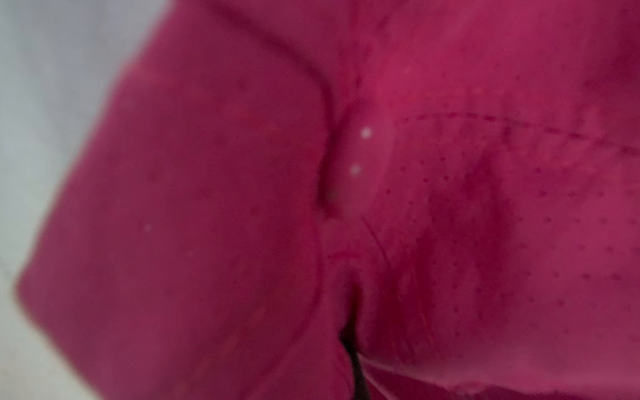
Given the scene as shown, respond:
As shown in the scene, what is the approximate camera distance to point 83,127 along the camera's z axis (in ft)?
0.262

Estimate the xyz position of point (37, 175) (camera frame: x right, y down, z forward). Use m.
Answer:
(-0.089, -0.007, 0.089)

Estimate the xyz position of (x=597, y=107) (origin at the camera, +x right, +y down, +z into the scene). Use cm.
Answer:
(4.9, -1.5, 4.8)

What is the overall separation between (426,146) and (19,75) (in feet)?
0.352

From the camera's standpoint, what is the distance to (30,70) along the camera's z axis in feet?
0.248

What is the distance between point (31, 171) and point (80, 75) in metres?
0.038

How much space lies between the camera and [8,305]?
0.117 m

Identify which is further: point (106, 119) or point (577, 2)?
point (106, 119)

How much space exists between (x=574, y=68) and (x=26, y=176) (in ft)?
0.473

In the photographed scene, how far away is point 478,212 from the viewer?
5.9cm

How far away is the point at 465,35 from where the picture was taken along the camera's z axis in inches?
1.88

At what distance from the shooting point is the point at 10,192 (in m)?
0.093

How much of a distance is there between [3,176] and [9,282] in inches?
1.85

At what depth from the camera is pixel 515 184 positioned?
54 mm

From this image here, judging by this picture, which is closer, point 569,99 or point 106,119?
point 569,99

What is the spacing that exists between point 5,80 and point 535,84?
0.129m

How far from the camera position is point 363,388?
7.2cm

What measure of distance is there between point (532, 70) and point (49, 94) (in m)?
0.116

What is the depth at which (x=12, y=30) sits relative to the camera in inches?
2.83

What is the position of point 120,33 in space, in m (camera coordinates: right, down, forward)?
(-0.049, -0.038, 0.068)

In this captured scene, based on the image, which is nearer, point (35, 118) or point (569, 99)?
point (569, 99)
